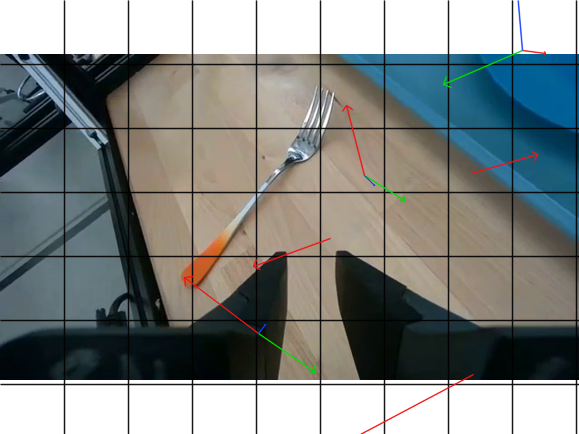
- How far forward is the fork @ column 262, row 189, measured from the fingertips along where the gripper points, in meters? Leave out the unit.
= 0.16
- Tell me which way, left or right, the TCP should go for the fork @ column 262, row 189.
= left
